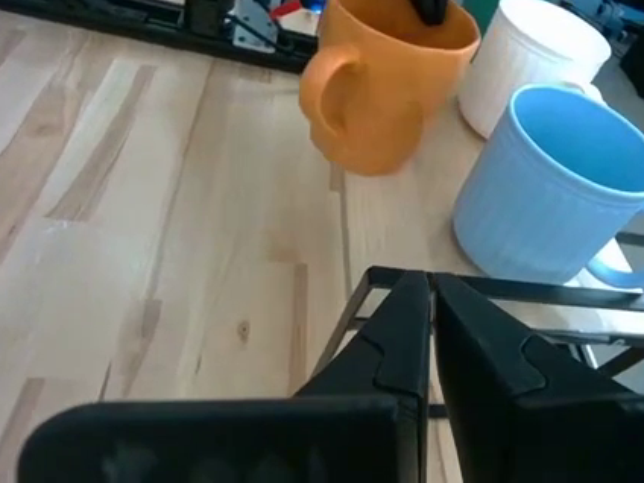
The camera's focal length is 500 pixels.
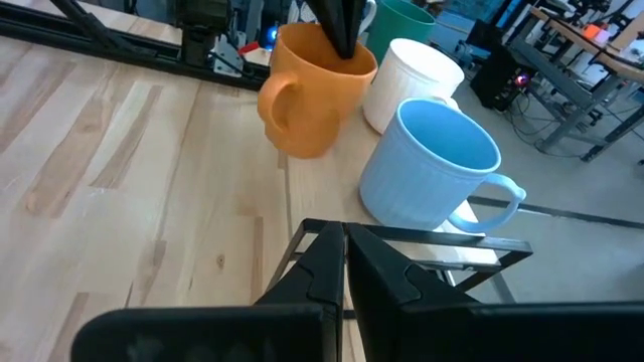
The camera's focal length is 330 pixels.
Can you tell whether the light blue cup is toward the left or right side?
Right.
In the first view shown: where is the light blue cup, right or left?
Right.
